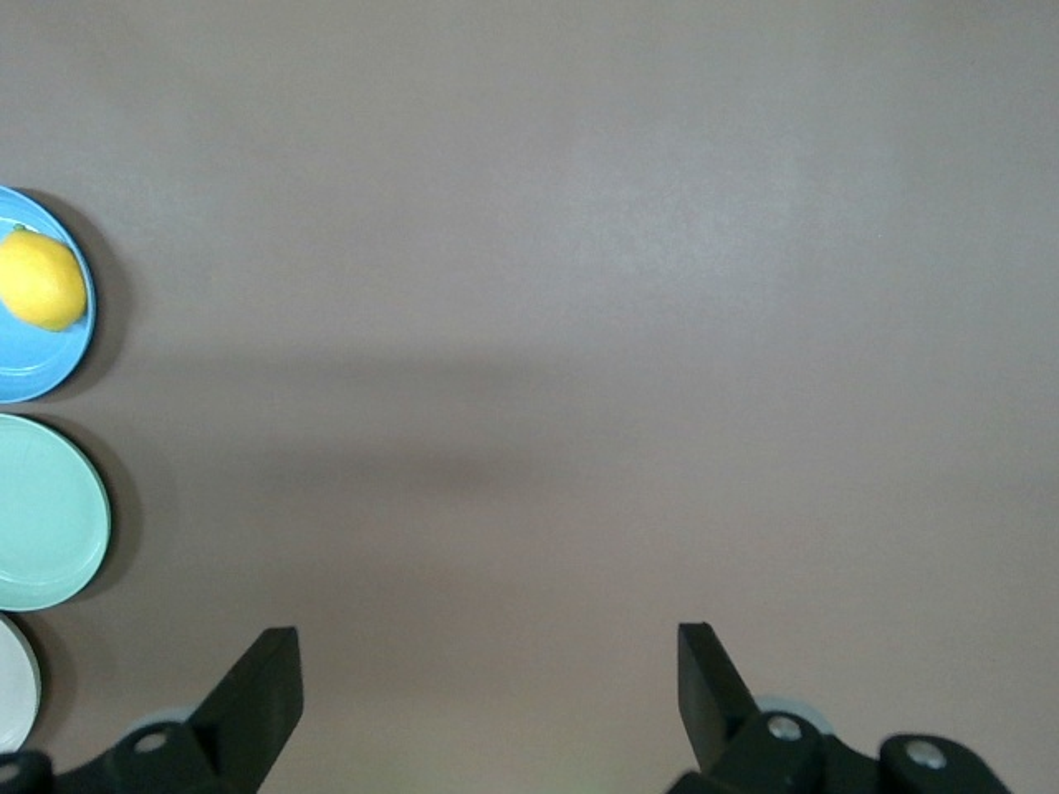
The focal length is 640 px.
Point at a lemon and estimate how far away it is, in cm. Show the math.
Pixel: (43, 278)
Endpoints: (43, 235), (43, 328)
Size in pixels = 328 − 235 = 93 px
True size ≈ 7.8 cm
Distance = focal length × true size / size in pixels = 640 × 7.8 / 93 = 53.7 cm
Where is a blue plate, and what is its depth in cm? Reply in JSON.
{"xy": [32, 354], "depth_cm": 58.8}
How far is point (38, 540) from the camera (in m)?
0.62
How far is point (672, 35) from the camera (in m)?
0.53
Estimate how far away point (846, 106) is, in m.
0.53
